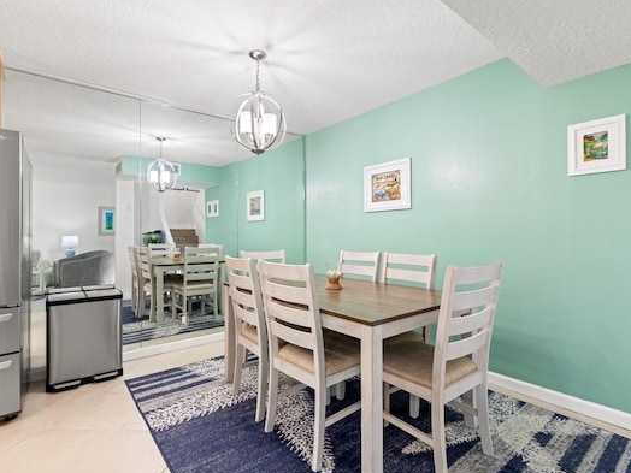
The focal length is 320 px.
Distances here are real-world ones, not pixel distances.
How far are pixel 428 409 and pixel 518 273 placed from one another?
1162mm

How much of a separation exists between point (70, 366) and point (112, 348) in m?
0.27

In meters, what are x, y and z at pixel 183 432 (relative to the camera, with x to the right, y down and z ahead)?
(-0.75, 1.13, 1.89)

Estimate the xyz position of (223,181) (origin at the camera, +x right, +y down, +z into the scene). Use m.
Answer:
(-1.10, -0.67, 3.94)

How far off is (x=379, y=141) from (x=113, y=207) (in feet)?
8.73

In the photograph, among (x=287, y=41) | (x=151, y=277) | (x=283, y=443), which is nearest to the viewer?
(x=283, y=443)

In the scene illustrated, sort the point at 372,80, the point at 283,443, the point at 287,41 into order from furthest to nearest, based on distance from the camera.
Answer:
the point at 372,80 > the point at 287,41 > the point at 283,443

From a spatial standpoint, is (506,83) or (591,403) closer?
(591,403)

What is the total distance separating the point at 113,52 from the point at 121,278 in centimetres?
199

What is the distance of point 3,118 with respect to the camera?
241 centimetres

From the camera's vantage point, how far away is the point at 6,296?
1994 mm

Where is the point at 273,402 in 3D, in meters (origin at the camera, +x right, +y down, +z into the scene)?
(-0.23, 0.93, 1.83)

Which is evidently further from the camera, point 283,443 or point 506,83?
point 506,83

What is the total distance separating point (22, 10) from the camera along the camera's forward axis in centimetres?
185

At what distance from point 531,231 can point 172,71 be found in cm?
294

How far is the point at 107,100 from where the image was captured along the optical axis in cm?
297

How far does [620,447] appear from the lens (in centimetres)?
170

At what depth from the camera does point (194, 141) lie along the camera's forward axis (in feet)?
12.4

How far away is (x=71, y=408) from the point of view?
2.20 meters

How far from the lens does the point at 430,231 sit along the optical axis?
2.86m

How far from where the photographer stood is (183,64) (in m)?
2.45

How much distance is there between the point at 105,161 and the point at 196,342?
2.02 m

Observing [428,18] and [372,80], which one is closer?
[428,18]
